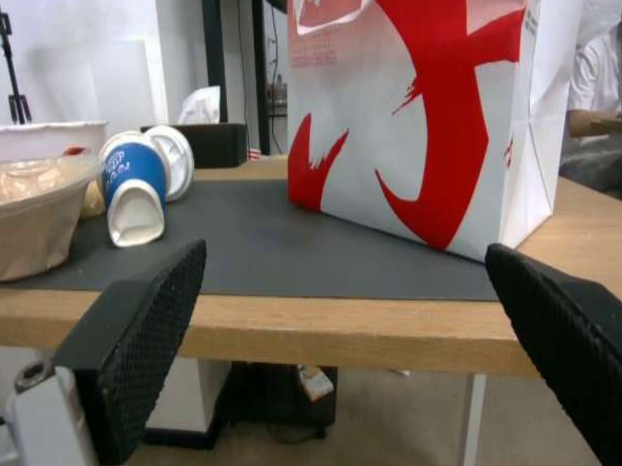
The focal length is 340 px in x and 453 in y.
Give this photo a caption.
A robot gripper faces a table holding takeout containers, a tipped-over paper cup and a large paper bag.
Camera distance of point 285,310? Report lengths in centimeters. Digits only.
23.4
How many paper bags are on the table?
There is one paper bag on the table.
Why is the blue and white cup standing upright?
It isn't; it's lying on its side.
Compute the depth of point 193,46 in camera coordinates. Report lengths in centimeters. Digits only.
98.4
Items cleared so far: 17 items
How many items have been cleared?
So far, 17 items have been cleared.
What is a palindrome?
A palindrome is a word or phrase that reads the same forwards and backwards.
